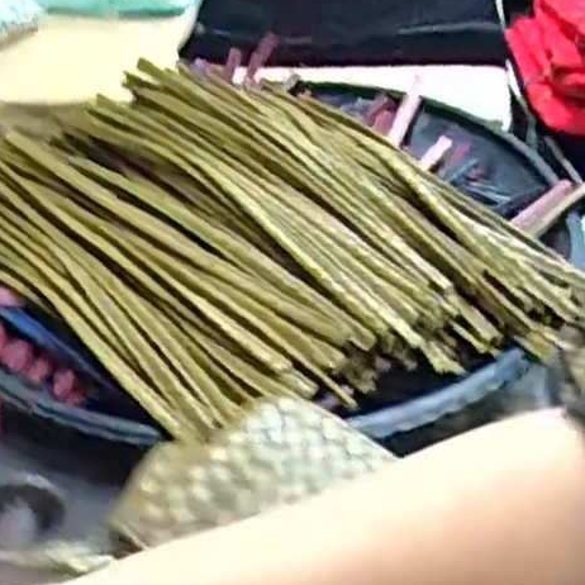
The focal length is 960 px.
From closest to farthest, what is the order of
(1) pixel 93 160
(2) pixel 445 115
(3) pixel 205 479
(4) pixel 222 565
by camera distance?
(4) pixel 222 565 < (3) pixel 205 479 < (1) pixel 93 160 < (2) pixel 445 115

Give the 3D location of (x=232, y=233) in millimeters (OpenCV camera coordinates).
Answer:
(-37, -37, 595)

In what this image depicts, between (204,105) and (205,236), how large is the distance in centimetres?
14.8

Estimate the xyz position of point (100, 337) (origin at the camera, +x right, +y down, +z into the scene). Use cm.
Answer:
(-11.2, 2.6, 56.8)

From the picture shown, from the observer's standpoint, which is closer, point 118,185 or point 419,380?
point 419,380

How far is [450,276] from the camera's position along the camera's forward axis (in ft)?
1.842

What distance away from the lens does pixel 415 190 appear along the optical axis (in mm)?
622

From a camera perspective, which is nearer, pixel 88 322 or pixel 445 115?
pixel 88 322

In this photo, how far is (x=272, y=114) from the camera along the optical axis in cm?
69.6

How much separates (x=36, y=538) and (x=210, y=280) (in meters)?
0.177

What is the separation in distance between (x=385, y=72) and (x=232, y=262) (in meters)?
0.358

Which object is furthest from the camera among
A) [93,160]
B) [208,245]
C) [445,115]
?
[445,115]

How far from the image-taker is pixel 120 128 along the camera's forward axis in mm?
688

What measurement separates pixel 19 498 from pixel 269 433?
12.9 centimetres

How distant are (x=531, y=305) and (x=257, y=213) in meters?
0.177

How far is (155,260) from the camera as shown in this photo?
59.4cm

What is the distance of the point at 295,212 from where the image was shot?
0.598 m

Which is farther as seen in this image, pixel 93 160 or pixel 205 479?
pixel 93 160

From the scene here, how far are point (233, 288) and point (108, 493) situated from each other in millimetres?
133

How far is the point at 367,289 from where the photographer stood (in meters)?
0.550

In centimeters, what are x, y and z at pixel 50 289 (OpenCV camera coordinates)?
(-15.1, -0.2, 60.6)

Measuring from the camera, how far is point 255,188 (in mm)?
618

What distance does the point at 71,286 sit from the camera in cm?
60.2
